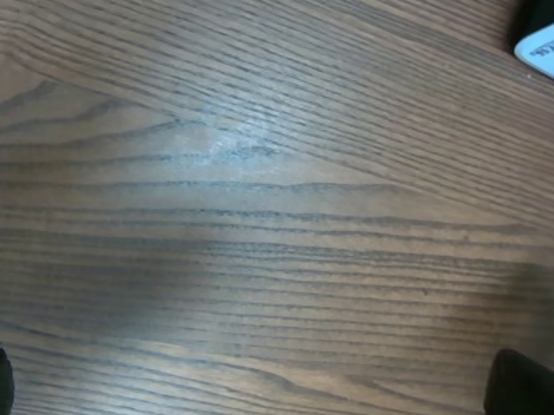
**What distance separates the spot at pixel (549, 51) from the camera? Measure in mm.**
Depth: 270 millimeters.

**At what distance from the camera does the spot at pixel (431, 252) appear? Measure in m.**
Around 0.287 meters.

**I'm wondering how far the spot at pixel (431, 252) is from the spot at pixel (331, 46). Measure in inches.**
It comes to 5.5 inches.

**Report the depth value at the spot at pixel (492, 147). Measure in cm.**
29.3 centimeters, roughly.

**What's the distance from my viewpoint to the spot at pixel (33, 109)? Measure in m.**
Around 0.209 meters.

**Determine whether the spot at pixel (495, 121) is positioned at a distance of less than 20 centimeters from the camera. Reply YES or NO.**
NO

